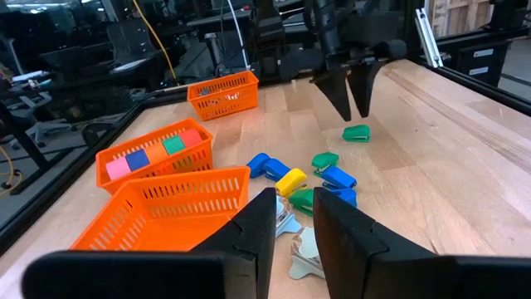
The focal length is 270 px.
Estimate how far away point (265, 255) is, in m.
0.07
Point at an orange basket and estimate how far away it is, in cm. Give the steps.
Pixel: (224, 95)
Opposite edges: (192, 104), (257, 86)
Apparent size = √((257 - 192)² + (104 - 86)²) = 67 px
Actual size ≈ 14.4 cm
Depth = focal length × actual size / apparent size = 270 × 14.4 / 67 = 58.0 cm
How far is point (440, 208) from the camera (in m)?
0.27
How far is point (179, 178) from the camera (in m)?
0.30
